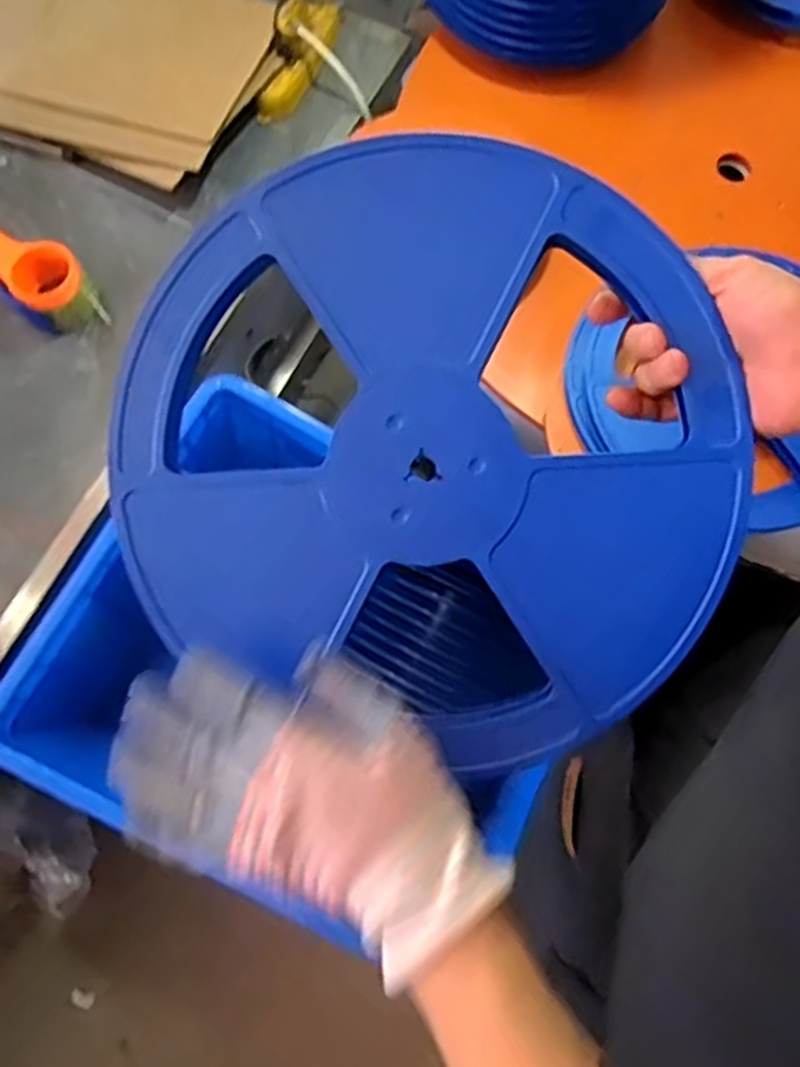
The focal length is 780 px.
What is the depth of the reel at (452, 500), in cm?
40.4
